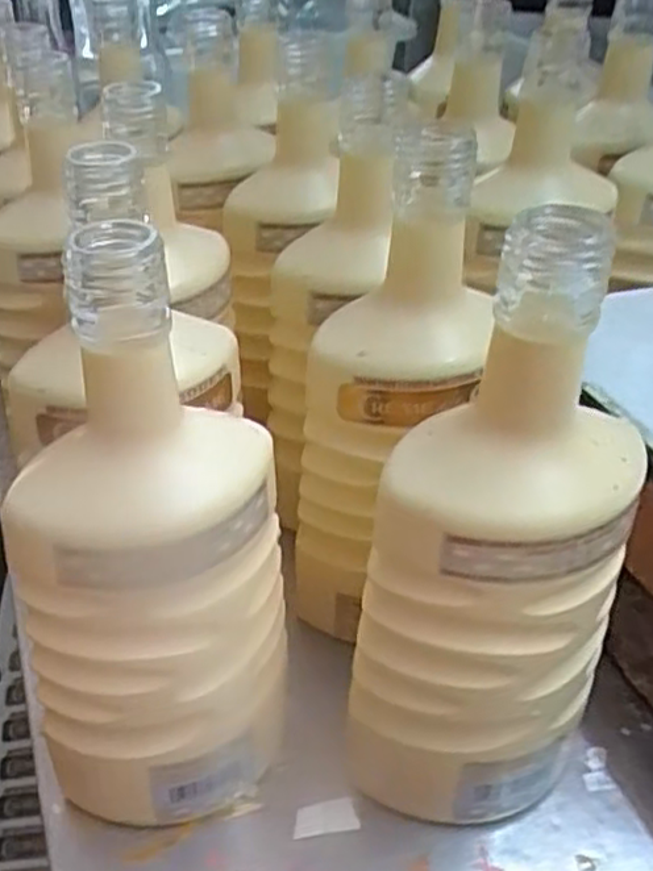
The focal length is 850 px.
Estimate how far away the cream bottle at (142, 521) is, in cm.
32.2
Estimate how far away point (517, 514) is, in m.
0.27
